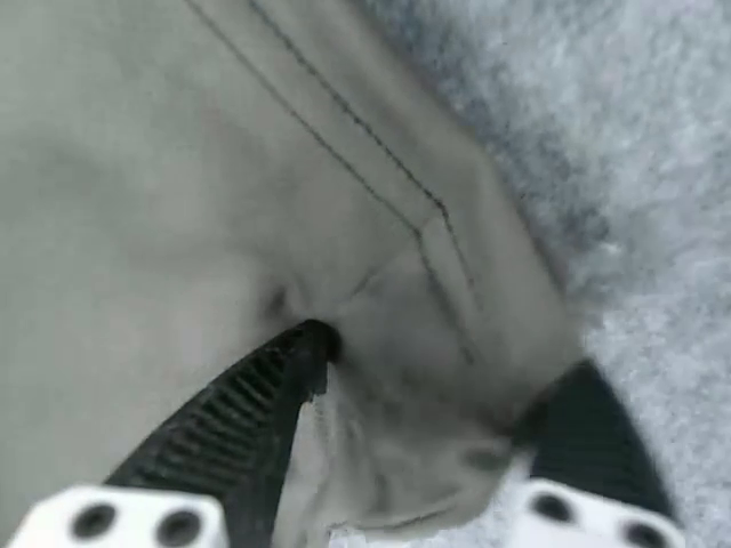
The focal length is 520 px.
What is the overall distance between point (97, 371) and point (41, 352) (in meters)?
0.016

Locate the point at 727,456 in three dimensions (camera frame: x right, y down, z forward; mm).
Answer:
(92, 48, 130)

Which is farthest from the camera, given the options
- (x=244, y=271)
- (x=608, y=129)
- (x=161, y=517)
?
(x=244, y=271)

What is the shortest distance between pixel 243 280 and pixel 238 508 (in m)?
0.061

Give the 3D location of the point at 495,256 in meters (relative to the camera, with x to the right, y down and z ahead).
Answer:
(0.029, -0.002, 0.110)

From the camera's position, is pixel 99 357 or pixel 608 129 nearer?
pixel 608 129

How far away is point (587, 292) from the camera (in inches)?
4.55

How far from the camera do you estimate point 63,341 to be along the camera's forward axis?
0.142 m

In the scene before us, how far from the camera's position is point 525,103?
0.101 metres

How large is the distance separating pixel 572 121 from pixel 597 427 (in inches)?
2.26

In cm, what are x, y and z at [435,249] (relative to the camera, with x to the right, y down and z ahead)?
(1.7, -0.4, 11.5)

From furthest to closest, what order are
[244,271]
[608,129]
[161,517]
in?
1. [244,271]
2. [608,129]
3. [161,517]

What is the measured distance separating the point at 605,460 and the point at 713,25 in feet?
0.259

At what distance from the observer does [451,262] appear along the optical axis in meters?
0.115

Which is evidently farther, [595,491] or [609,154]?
[609,154]

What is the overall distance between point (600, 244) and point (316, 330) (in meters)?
0.067

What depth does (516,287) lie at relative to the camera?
11.1cm

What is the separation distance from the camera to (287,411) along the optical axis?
0.338 ft

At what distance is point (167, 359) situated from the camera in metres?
0.140

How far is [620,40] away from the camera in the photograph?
95 millimetres

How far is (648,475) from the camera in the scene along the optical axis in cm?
8.1

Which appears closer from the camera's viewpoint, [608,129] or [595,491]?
[595,491]

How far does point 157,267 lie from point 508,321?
8.7 centimetres
